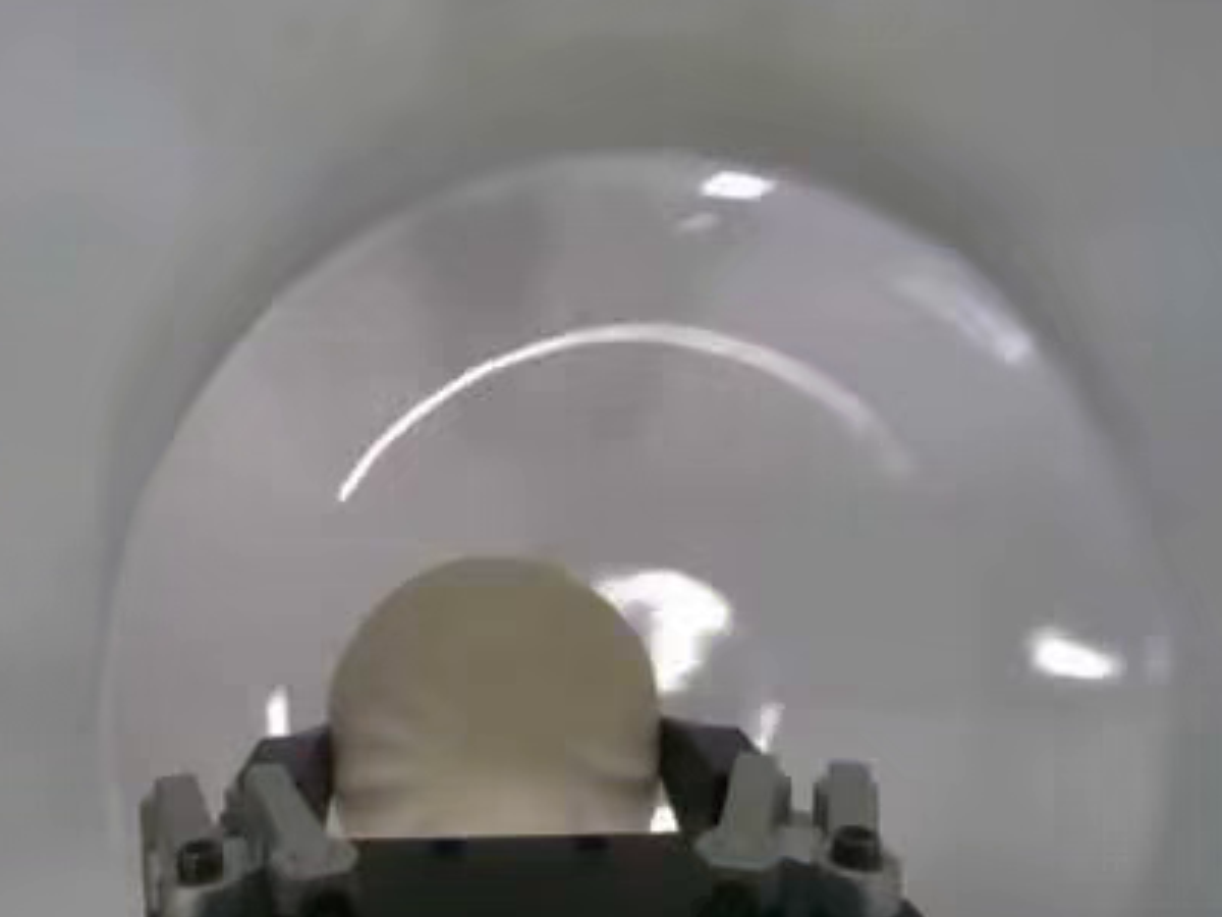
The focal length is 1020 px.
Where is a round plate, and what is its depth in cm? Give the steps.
Position in the image: (640, 371)
Opposite edges: (198, 401), (1166, 725)
Apparent size = √((1166 - 198)² + (725 - 401)²) = 1021 px
Actual size ≈ 31.2 cm
Distance = focal length · actual size / apparent size = 1020 · 31.2 / 1021 = 31.2 cm
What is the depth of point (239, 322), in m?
0.32
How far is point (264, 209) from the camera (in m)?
0.32
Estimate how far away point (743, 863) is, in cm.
15.5
